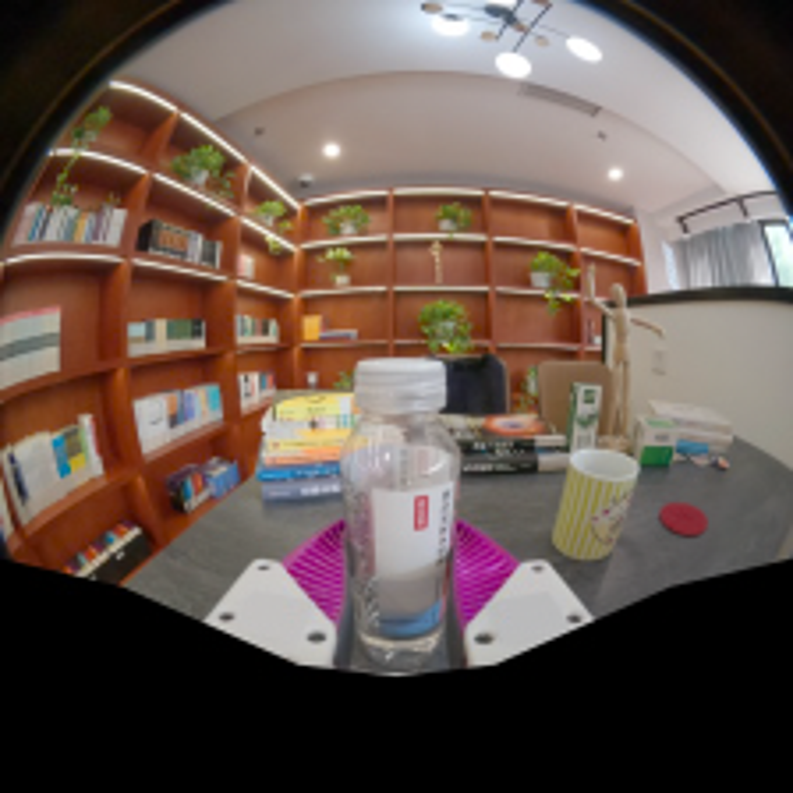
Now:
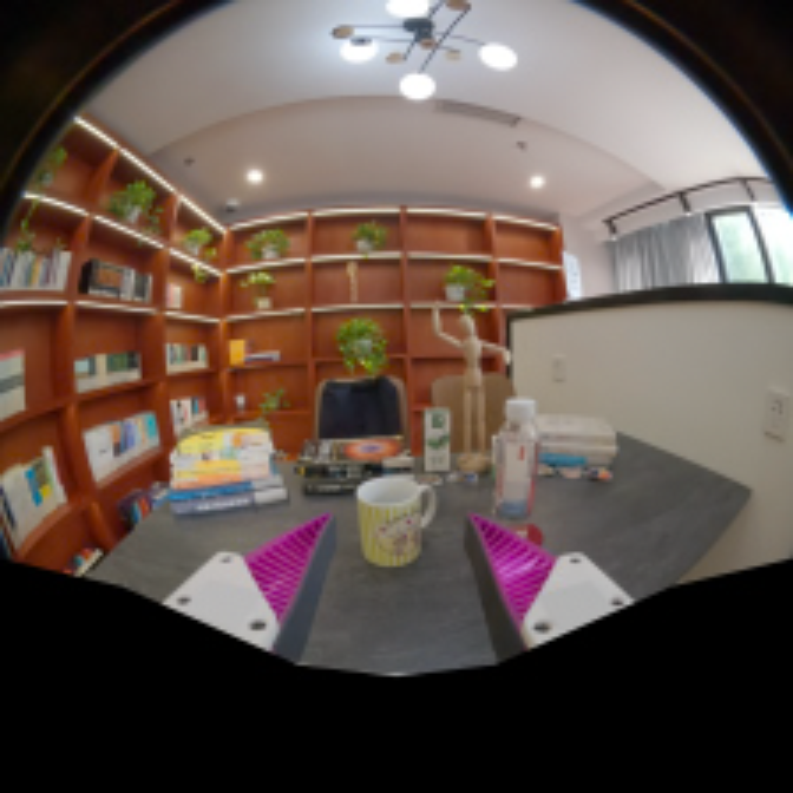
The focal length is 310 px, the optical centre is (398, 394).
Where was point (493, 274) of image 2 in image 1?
[577, 264]
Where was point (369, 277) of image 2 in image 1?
[454, 259]
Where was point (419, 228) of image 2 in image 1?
[502, 213]
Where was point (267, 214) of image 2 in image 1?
[344, 190]
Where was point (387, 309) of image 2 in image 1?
[472, 292]
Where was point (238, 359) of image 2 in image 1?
[313, 335]
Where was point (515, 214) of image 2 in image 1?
[594, 205]
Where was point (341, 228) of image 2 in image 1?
[423, 208]
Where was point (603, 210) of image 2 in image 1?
[674, 209]
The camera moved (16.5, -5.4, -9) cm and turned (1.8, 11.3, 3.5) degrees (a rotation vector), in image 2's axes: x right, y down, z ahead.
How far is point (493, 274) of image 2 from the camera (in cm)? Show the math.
In image 1: (577, 264)
Lens distortion: too large to triangulate
Estimated depth ≈ 254.0 cm
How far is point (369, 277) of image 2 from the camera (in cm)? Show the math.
In image 1: (454, 259)
Lens distortion: too large to triangulate
Estimated depth ≈ 258.7 cm
